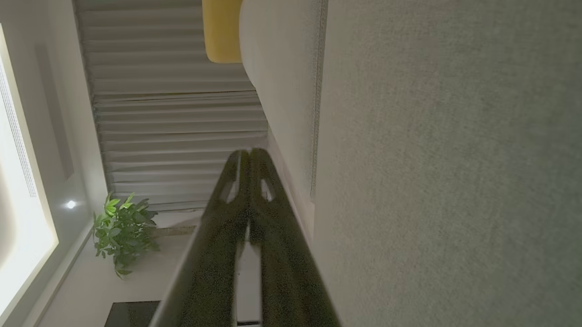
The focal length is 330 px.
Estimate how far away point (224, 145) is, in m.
4.097
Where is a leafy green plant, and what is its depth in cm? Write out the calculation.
Position in the image: (125, 226)
Edge pixels: (123, 202), (128, 272)
Apparent size = √((128 − 123)² + (272 − 202)²) = 70 px
Physical size ≈ 72.5 cm
Distance = focal length × physical size / apparent size = 330 × 72.5 / 70 = 341.8 cm
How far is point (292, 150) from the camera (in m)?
0.728
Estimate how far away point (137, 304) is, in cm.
291.4
